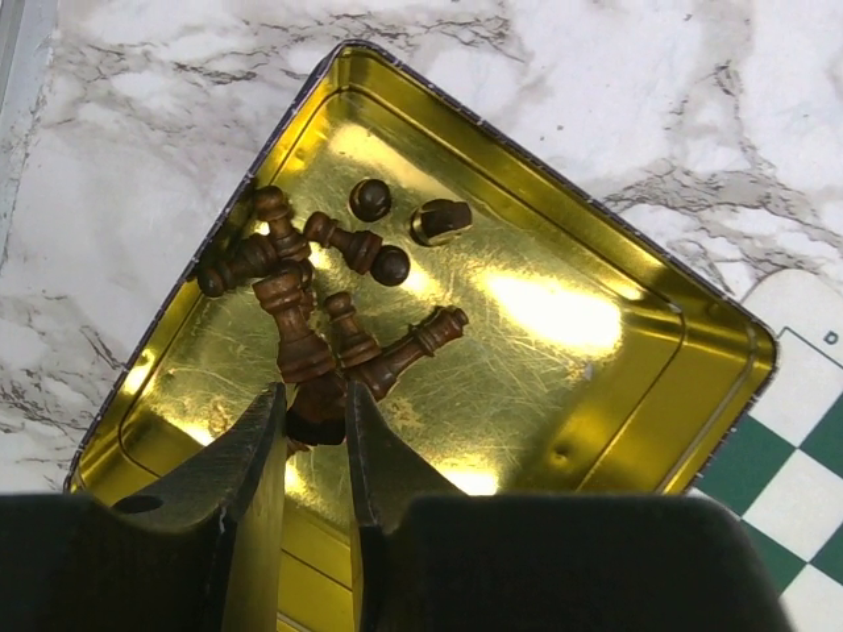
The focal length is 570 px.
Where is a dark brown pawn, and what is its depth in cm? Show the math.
Position in the image: (271, 204)
Edges: (263, 189), (296, 260)
Size in the image = √((296 - 263)² + (260 - 189)²) = 78 px
True size ≈ 2.7 cm
Depth = focal length × true size / size in the image = 570 × 2.7 / 78 = 19.7 cm
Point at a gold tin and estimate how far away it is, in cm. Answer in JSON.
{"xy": [593, 385], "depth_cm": 22.9}
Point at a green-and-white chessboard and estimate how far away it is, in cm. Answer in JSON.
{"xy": [798, 473], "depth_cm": 23.6}
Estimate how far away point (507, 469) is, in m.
0.234
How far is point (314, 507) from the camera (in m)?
0.235
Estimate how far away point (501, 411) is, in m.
0.230
